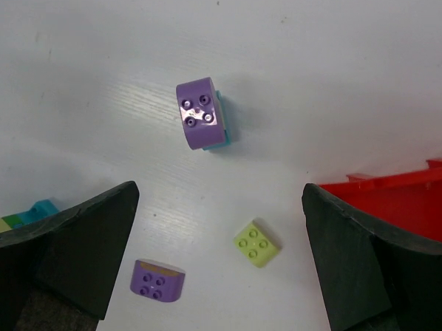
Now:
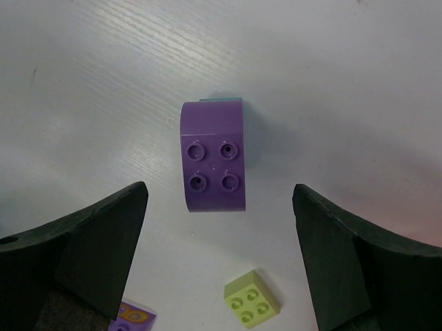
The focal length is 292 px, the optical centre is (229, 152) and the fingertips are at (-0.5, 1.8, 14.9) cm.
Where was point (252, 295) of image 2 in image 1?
[253, 233]
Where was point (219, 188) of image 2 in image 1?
[203, 123]
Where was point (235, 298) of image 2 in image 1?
[241, 238]
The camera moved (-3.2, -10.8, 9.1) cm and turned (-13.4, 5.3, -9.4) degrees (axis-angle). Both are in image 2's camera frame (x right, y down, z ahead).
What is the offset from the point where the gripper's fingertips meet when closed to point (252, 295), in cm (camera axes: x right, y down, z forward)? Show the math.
Same point in image 1: (253, 233)
Lens distortion: small
With the camera's turn undone = (253, 233) rotated by (13.4, -5.3, 9.4) degrees = (218, 163)
Disparity in y = 163 - 295 = -132 px
Pixels from centre = 163 - 152 = 11 px
Depth = (focal length · move down - pixels from centre · move ahead) / disparity = (292 · (-10.8) - 11 · 9.1) / (-132) = (-3153.6 - 100.1) / (-132) = -3253.7 / (-132) = 24.6 cm
Right of the camera = (x - centre x) · depth / focal length = (252 - 229) · 24.6 / 292 = 1.9 cm
Down from the camera = (y - centre y) · depth / focal length = (295 - 152) · 24.6 / 292 = 12.0 cm
Offset = (right, down, depth) - fingertips = (1.9, 12.0, 24.6) - (-0.5, 1.8, 14.9) = (2.4, 10.2, 9.7) cm
Between the fingers? no
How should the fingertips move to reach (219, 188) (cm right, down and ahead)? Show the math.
Same point in image 1: (203, 123)
Lens distortion: small
With the camera's turn undone = (203, 123) rotated by (13.4, -5.3, 9.4) degrees = (185, 44)
Disparity in y = 44 - 188 = -144 px
Pixels from centre = 44 - 152 = -108 px
Depth = (focal length · move down - pixels from centre · move ahead) / disparity = (292 · (-10.8) - (-108) · 9.1) / (-144) = (-3153.6 - (-982.8)) / (-144) = -2170.8 / (-144) = 15.1 cm
Right of the camera = (x - centre x) · depth / focal length = (219 - 229) · 15.1 / 292 = -0.5 cm
Down from the camera = (y - centre y) · depth / focal length = (188 - 152) · 15.1 / 292 = 1.9 cm
Offset = (right, down, depth) - fingertips = (-0.5, 1.9, 15.1) - (-0.5, 1.8, 14.9) = (0.0, 0.1, 0.2) cm
Between the fingers? yes
